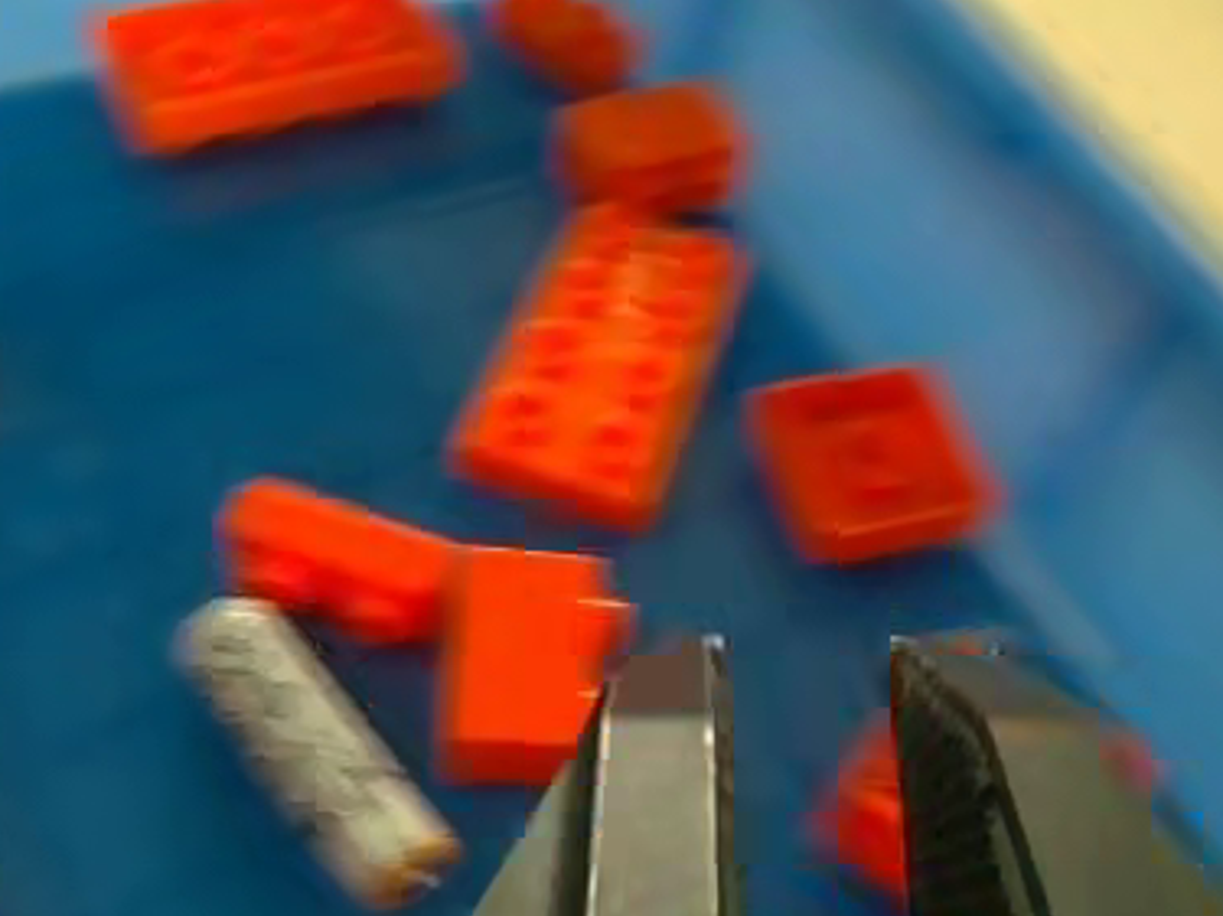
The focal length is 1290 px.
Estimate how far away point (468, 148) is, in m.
0.256
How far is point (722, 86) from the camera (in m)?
0.240
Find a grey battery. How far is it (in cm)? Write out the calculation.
Location: (308, 754)
Endpoints: (202, 605), (419, 891)
Span in the image = √((419 − 202)² + (891 − 605)²) = 359 px
Real span ≈ 5.0 cm
Depth = focal length × real span / span in the image = 1290 × 5.0 / 359 = 18.0 cm
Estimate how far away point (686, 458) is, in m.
0.218
